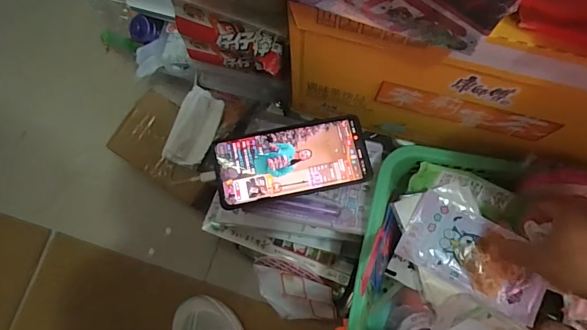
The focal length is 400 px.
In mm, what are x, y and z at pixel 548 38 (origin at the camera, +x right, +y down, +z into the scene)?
(167, -83, 261)

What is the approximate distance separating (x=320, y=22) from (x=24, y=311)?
2.110ft

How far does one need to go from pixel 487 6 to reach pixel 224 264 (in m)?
0.577

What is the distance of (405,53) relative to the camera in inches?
12.19

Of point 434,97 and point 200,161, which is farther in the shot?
point 200,161

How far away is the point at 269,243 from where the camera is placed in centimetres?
57.4

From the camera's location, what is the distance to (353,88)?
388mm

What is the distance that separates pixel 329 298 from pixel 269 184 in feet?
0.786

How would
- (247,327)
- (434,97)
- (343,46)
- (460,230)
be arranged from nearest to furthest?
(343,46) → (434,97) → (460,230) → (247,327)

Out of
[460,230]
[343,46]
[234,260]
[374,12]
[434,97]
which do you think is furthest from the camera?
[234,260]

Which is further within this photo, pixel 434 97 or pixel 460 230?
pixel 460 230

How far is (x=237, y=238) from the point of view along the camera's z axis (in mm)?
578

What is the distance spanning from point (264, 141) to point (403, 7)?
225mm

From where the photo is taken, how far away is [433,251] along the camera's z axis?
1.374 feet

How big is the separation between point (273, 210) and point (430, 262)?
0.174 m

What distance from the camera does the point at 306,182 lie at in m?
0.422

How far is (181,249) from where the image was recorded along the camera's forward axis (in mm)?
656

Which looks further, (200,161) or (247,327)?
(247,327)

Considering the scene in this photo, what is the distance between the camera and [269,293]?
1.972ft

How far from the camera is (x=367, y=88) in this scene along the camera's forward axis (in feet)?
1.249

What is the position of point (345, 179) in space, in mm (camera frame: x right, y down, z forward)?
(56, 16, 426)

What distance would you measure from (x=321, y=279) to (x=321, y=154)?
8.78 inches

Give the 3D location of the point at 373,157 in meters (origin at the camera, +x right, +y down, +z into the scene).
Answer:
(0.091, -0.008, 0.453)
